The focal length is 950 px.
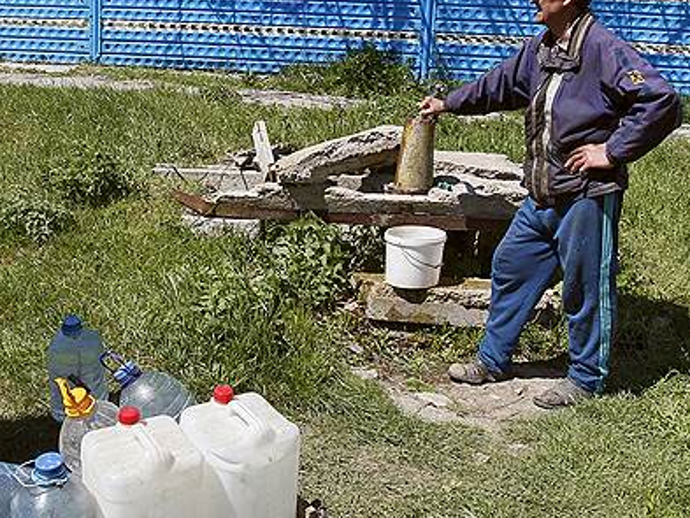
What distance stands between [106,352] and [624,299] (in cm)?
332

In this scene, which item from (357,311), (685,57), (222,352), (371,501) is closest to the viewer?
(371,501)

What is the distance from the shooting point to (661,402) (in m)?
4.61

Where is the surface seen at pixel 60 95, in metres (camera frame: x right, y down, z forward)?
(-2.90, -1.66, 9.37)

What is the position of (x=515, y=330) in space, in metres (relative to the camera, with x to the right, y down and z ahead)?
(0.82, 0.34, 4.73)

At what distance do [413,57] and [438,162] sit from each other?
5.89 meters

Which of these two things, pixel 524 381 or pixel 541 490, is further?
pixel 524 381

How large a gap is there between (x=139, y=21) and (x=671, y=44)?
6567 mm

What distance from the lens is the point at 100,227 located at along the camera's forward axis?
6166mm

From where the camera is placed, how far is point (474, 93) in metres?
4.69

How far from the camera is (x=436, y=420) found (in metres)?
4.43

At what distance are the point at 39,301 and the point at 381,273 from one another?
2006mm

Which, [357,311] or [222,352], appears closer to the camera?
[222,352]

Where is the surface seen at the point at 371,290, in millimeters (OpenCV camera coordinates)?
(139, 170, 5298)

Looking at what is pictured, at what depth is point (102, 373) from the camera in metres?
3.84

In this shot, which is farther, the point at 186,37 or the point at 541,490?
the point at 186,37

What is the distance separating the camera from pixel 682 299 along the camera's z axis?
5.89 meters

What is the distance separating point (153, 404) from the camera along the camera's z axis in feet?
11.2

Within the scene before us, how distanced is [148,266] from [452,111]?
79.0 inches

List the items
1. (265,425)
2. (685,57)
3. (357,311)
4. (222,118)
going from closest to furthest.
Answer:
(265,425), (357,311), (222,118), (685,57)

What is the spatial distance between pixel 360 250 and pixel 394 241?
0.64 m

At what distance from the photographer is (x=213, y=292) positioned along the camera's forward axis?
4747 millimetres

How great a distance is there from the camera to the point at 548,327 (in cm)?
534
